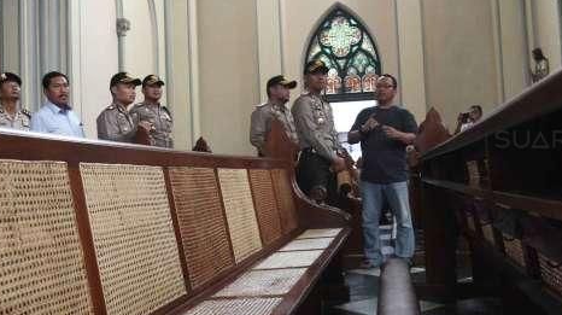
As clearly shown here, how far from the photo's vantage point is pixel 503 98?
9.93m

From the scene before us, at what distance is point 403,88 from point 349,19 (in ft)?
5.70

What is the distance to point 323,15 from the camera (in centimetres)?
1092

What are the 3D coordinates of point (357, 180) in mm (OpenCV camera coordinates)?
(814, 243, 6762)

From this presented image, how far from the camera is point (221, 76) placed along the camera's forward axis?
10.8m

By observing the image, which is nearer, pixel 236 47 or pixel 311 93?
pixel 311 93

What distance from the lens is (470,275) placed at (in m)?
4.73

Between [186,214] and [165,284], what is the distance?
30cm

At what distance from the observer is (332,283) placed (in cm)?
408

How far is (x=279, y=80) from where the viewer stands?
550 centimetres

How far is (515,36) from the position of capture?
391 inches

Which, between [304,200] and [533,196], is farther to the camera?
[304,200]

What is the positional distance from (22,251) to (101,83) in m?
6.88

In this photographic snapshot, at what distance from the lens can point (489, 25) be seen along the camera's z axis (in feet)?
33.8

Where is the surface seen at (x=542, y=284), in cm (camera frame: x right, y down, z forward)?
(79, 38, 194)

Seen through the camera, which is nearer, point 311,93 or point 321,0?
point 311,93

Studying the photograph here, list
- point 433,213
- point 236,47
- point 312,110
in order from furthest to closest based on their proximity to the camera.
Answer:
point 236,47, point 312,110, point 433,213

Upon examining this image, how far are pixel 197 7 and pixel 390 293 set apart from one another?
9.69m

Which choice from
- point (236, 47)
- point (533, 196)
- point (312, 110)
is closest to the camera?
point (533, 196)

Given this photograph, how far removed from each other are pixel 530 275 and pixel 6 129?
1.59 m

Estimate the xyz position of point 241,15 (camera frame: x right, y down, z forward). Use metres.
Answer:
(-0.67, -2.43, 10.78)

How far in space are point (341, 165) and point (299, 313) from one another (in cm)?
207

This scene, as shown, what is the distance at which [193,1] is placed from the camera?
417 inches
